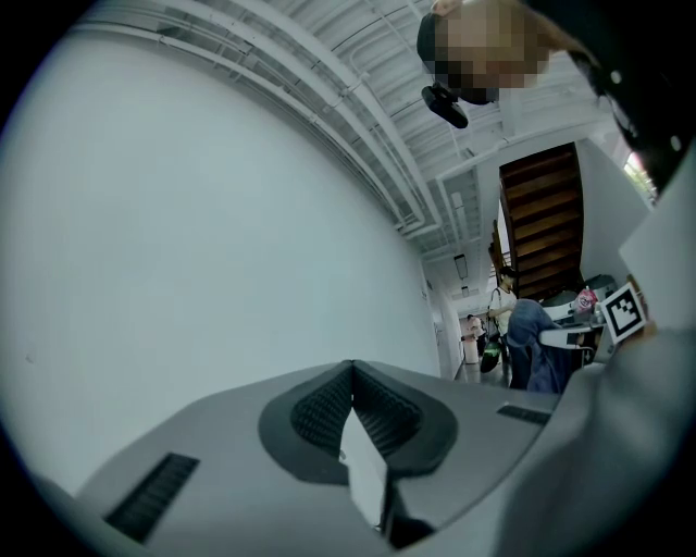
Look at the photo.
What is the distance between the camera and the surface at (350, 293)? 79.5 cm or so.
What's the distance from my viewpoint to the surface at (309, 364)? The camera is 49.0 cm from the surface at (309, 364).
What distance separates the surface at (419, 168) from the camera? That's 146.1 cm.
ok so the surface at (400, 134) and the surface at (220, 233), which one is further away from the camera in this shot The surface at (400, 134) lies farther out.
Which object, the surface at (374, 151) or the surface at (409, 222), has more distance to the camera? The surface at (409, 222) is further away.
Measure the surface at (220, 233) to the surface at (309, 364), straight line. Just about 48.4 cm.
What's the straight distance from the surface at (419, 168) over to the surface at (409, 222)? I get 62.5 cm.
